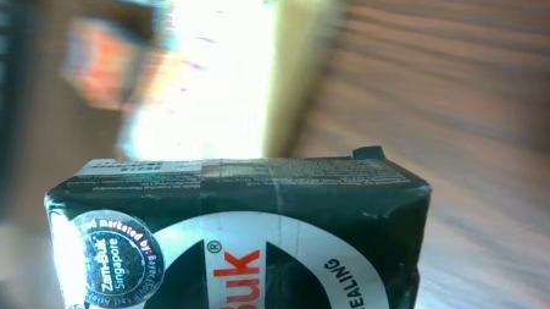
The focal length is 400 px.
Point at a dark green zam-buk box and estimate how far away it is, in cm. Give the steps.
Location: (238, 279)
Edge pixels: (62, 292), (417, 282)
Size in pixels = sqrt((417 - 62)^2 + (292 - 282)^2) = 355 px
Real size: about 6.0 cm
Depth = focal length * real size / size in pixels = 400 * 6.0 / 355 = 6.8 cm
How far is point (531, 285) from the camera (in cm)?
14.2
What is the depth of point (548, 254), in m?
0.138
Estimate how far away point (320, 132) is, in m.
0.204
